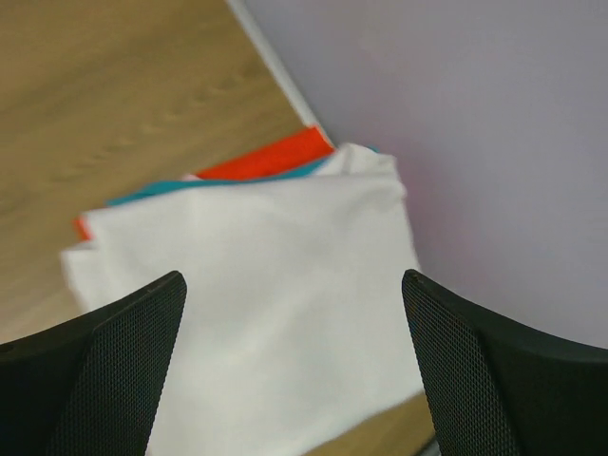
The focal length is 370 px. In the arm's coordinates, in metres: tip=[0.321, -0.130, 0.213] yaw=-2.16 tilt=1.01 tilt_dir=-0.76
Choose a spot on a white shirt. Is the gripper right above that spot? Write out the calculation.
White shirt: pixel (275, 284)
Going straight down, the gripper lands at: (252, 277)
Error right in the image ≈ 0.016 m
Error up in the image ≈ -0.005 m
Image right, in the arm's axes = (cos(yaw), sin(yaw)) = (cos(-2.16), sin(-2.16)) = (-0.556, -0.831)
Image up, in the arm's axes = (-sin(yaw), cos(yaw)) = (0.831, -0.556)
Move = error right × image right + error up × image up = 0.016 × (-0.556, -0.831) + (-0.005) × (0.831, -0.556) = (-0.013, -0.011) m
Target = tip + move = (0.321, -0.130) + (-0.013, -0.011) = (0.308, -0.141) m
Distance to move = √((-0.013)² + (-0.011)²) = 0.017 m
Lined up (within 0.02 m)? 0.017 < 0.02, so yes
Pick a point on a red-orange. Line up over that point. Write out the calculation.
Red-orange: pixel (270, 158)
Going straight down, the gripper lands at: (252, 277)
Error right in the image ≈ 0.022 m
Error up in the image ≈ 0.106 m
Image right, in the arm's axes = (cos(yaw), sin(yaw)) = (cos(-2.16), sin(-2.16)) = (-0.556, -0.831)
Image up, in the arm's axes = (-sin(yaw), cos(yaw)) = (0.831, -0.556)
Move = error right × image right + error up × image up = 0.022 × (-0.556, -0.831) + 0.106 × (0.831, -0.556) = (0.076, -0.077) m
Target = tip + move = (0.321, -0.130) + (0.076, -0.077) = (0.397, -0.207) m
Distance to move = √(0.076² + (-0.077)²) = 0.108 m
Already lined up (within 0.02 m)? 0.108 ≥ 0.02, so no
